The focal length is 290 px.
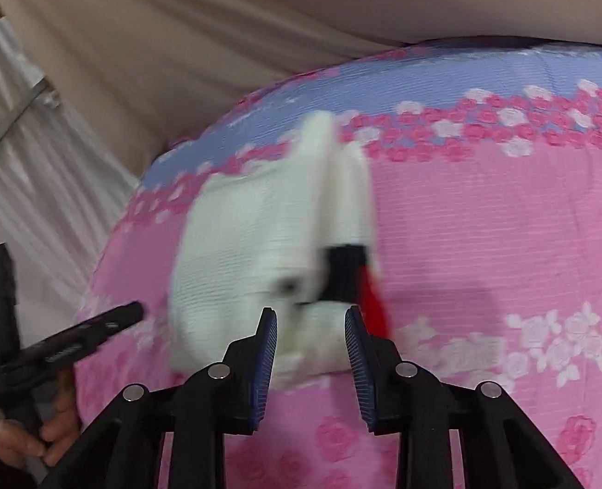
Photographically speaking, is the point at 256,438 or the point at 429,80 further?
the point at 429,80

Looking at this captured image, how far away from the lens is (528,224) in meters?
0.189

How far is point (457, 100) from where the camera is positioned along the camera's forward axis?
0.297 metres

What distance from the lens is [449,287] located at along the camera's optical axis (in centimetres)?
20.5

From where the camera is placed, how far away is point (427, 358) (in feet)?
0.614

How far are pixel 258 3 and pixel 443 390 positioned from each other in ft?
1.892

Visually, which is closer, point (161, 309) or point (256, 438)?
point (256, 438)

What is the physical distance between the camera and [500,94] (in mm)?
265

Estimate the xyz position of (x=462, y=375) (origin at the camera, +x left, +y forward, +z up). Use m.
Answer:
(-0.116, 0.167, -0.094)

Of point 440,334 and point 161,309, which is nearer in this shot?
point 440,334

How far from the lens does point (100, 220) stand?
628 millimetres

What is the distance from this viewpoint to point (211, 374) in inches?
2.92

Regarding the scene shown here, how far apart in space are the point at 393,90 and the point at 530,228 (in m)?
0.286

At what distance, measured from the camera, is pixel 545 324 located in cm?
14.8

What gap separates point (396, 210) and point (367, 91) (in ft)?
0.788

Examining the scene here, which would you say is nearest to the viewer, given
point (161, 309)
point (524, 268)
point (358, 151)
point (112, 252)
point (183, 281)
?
point (524, 268)

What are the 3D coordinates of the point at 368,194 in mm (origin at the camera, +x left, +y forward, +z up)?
(-68, 283, 51)

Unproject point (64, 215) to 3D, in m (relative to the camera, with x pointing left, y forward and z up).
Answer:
(0.595, 0.533, 0.074)

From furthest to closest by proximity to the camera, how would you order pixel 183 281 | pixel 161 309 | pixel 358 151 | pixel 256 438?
1. pixel 161 309
2. pixel 358 151
3. pixel 183 281
4. pixel 256 438

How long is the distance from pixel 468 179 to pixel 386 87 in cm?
22.5

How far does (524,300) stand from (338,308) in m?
0.146

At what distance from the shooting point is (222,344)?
0.229 metres

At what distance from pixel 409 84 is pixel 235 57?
39.8 centimetres
